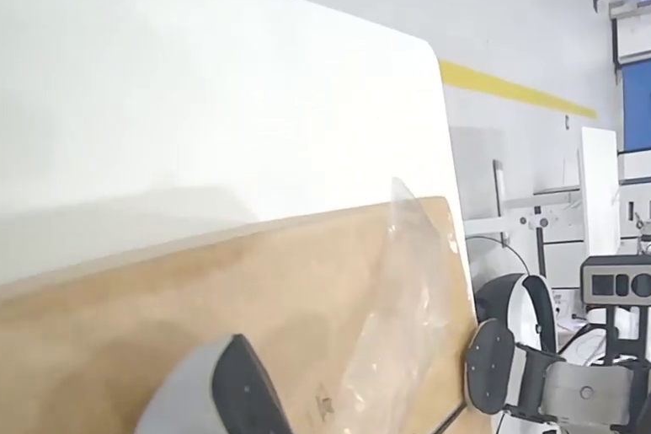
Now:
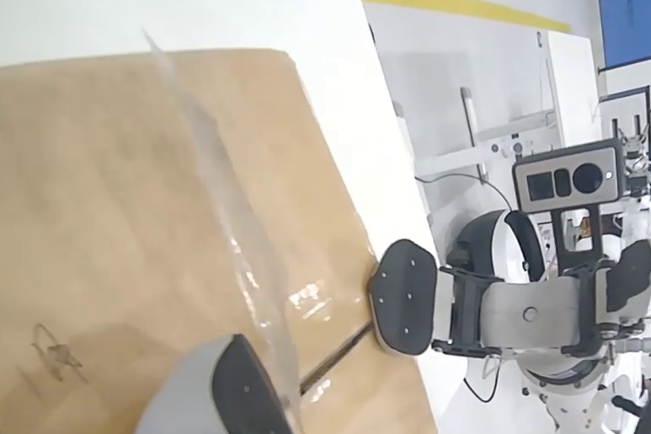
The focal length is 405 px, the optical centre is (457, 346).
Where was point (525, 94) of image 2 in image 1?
[549, 171]
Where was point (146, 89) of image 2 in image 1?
[379, 229]
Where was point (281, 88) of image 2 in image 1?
[439, 220]
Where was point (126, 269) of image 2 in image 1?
[357, 349]
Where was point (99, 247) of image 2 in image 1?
[348, 334]
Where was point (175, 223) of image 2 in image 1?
[381, 318]
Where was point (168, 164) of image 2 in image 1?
[383, 278]
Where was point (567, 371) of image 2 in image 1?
out of view
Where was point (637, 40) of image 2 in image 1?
out of view
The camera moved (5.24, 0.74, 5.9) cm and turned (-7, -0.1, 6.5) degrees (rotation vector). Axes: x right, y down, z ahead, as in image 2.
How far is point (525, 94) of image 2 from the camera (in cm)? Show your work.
In image 1: (549, 171)
Lens distortion: small
Corrected for the turn = (549, 171) rotated by (7, 0.1, -6.5) degrees = (531, 98)
Shift in x = 531 - 525 = 6 px, too small to triangulate
Depth by eye ≈ 296.3 cm
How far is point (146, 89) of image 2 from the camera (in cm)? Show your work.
In image 1: (379, 229)
Lens distortion: too large to triangulate
Depth by eye ≈ 11.6 cm
